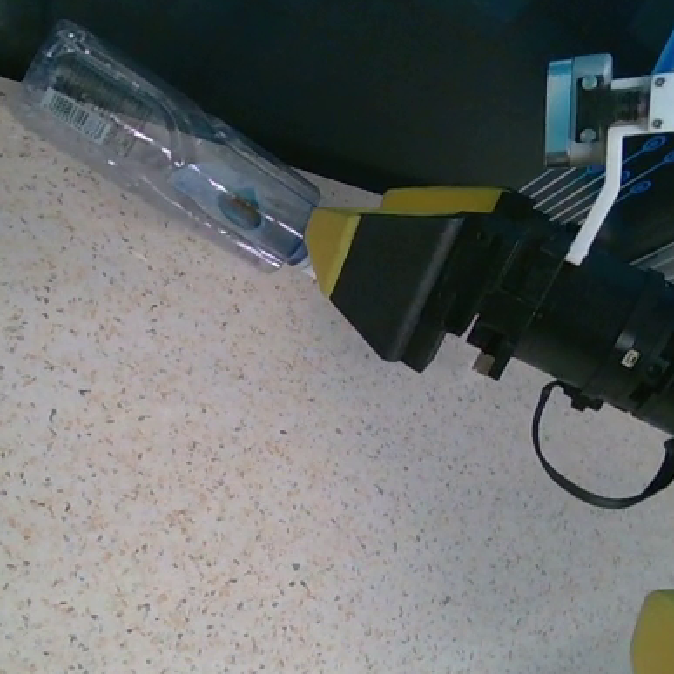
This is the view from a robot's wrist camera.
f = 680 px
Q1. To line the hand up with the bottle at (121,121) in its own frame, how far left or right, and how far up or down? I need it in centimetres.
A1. left 8.5 cm, up 3.3 cm

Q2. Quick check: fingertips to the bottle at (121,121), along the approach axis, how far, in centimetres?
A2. 27.5 cm

